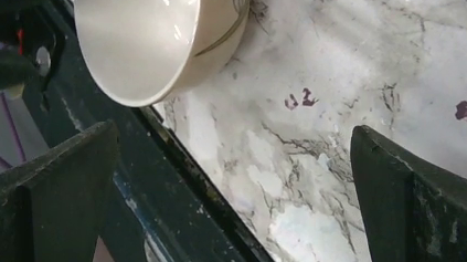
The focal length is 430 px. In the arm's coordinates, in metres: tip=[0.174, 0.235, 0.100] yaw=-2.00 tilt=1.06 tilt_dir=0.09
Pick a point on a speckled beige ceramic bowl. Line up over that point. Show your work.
Speckled beige ceramic bowl: pixel (160, 3)
Going straight down, the gripper lands at: (356, 115)
Gap right in the picture ≈ -0.138 m
Gap up in the picture ≈ 0.070 m
Picture right, in the arm's axes = (cos(yaw), sin(yaw)) = (cos(-2.00), sin(-2.00)) = (-0.416, -0.909)
Picture up, in the arm's axes = (-sin(yaw), cos(yaw)) = (0.909, -0.416)
Move = gap right × picture right + gap up × picture up = -0.138 × (-0.416, -0.909) + 0.070 × (0.909, -0.416) = (0.121, 0.096) m
New position = tip + move = (0.174, 0.235) + (0.121, 0.096) = (0.295, 0.331) m
Distance to move = √(0.121² + 0.096²) = 0.154 m
Lined up before the move (within 0.02 m)? 0.154 ≥ 0.02, so no
